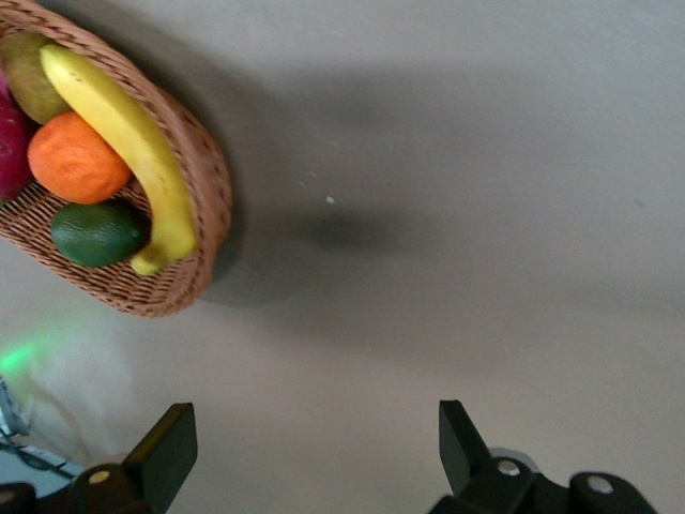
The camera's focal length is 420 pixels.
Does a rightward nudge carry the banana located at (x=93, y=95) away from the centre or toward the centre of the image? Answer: Toward the centre.
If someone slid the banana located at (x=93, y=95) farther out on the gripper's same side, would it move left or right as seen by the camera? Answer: Left.
